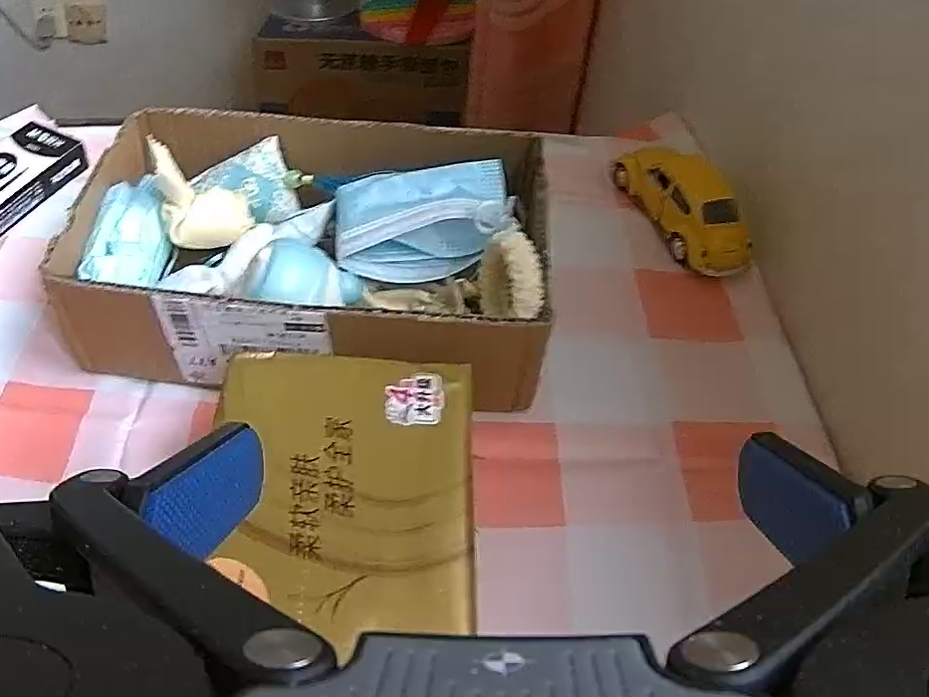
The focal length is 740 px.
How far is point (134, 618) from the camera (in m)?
0.055
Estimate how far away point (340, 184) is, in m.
0.378
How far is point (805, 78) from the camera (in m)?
0.392
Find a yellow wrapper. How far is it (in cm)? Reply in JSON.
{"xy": [359, 530], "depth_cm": 22.2}
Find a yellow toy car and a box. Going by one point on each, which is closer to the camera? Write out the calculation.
Yellow toy car: at (686, 197), depth ≈ 42.9 cm
Box: at (116, 328), depth ≈ 29.9 cm
Comparison: 29.9 < 42.9
Answer: box
